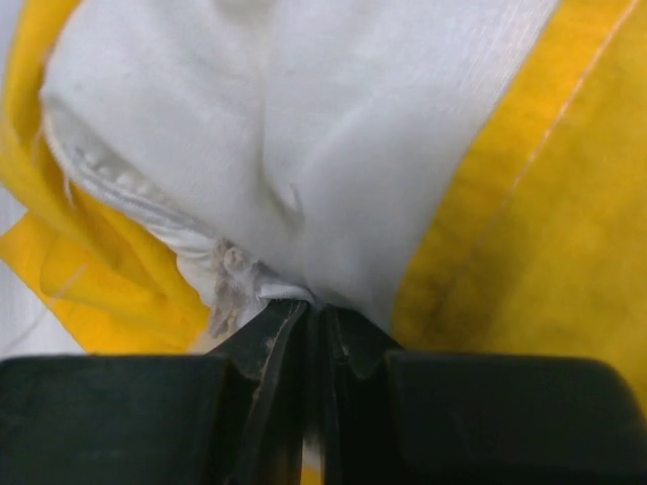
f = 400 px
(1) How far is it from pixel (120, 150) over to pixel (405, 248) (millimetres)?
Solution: 73 millimetres
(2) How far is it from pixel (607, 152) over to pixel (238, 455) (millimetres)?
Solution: 89 millimetres
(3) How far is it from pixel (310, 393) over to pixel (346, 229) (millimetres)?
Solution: 41 millimetres
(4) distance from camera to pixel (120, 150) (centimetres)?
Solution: 9.5 centimetres
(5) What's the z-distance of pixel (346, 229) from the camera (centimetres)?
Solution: 9.4 centimetres
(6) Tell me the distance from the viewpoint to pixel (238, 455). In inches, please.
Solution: 1.5 inches
